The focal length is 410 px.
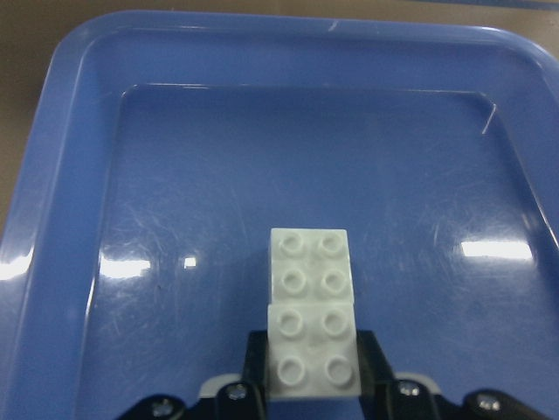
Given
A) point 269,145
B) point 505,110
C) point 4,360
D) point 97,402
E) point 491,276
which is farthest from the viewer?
point 505,110

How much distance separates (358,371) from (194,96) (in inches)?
6.43

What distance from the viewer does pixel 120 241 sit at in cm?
18.0

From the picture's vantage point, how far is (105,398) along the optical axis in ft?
0.490

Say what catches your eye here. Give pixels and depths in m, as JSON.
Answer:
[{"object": "blue tray", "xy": [52, 175], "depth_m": 0.158}]

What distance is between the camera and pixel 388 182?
0.210m

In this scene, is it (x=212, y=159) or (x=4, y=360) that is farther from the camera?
(x=212, y=159)

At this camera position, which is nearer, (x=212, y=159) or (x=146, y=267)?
(x=146, y=267)

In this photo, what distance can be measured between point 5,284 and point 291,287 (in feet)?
0.322

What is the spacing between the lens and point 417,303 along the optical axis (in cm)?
18.0

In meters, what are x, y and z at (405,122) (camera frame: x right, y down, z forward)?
(0.071, -0.050, 0.232)

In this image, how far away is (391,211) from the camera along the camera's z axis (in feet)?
0.662

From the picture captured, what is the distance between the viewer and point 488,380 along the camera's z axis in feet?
0.546

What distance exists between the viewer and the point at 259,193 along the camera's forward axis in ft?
0.654

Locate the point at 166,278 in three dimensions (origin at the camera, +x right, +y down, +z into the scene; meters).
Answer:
(-0.049, 0.029, 0.174)

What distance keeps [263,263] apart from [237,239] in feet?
0.055

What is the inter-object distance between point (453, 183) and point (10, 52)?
0.257 meters

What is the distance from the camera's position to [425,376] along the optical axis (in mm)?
163
